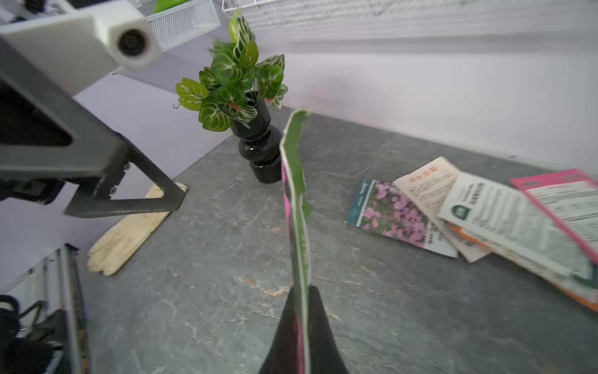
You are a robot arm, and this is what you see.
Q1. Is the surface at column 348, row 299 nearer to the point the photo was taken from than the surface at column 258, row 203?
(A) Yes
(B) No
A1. A

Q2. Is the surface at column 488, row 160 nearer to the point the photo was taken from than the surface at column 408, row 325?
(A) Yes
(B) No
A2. B

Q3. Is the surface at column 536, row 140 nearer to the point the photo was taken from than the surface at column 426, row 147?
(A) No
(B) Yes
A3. B

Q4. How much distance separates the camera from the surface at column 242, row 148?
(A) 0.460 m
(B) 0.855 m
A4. A

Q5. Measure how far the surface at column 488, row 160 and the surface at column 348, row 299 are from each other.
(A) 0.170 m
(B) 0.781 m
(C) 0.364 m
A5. C

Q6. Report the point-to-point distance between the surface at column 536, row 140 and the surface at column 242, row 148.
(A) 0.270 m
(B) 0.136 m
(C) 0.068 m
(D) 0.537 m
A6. D

